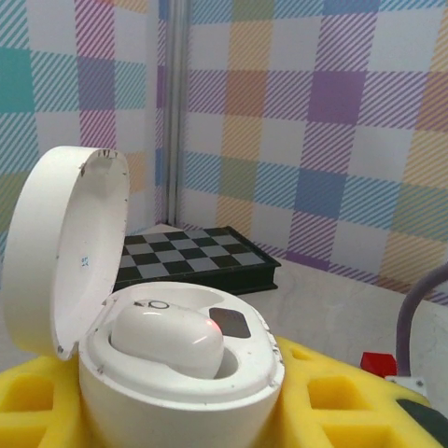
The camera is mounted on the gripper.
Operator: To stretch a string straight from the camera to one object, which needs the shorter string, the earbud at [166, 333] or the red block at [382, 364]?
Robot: the earbud
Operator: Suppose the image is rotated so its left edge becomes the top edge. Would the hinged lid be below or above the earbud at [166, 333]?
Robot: above
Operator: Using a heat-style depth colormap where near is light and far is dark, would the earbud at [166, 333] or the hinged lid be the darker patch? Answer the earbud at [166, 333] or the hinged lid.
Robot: the hinged lid
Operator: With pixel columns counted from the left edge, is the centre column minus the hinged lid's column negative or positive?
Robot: positive
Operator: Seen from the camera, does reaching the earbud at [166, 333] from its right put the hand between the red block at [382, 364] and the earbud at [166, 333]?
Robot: yes
